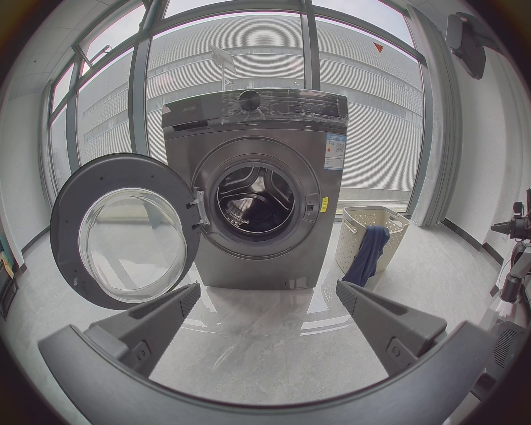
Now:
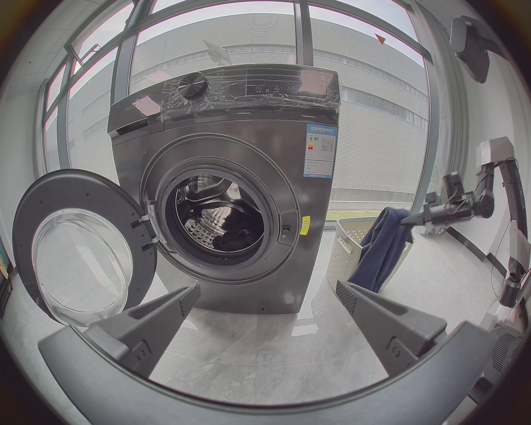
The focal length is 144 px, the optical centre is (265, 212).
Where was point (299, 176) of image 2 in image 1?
[321, 168]
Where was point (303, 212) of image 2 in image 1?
[323, 194]
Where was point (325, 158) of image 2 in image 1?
[338, 157]
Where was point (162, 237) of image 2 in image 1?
[206, 219]
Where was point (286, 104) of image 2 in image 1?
[314, 120]
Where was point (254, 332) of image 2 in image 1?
[279, 305]
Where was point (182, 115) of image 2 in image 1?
[240, 121]
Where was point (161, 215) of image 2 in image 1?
[209, 199]
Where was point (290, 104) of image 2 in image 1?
[317, 120]
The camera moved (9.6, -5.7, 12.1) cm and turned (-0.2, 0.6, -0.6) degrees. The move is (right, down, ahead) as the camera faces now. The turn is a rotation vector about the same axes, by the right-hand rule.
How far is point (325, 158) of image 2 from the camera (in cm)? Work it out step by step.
In image 1: (338, 157)
Lens distortion: too large to triangulate
Depth ≈ 27.7 cm
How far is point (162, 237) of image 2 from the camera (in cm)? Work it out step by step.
In image 1: (206, 219)
Lens distortion: too large to triangulate
Depth ≈ 38.5 cm
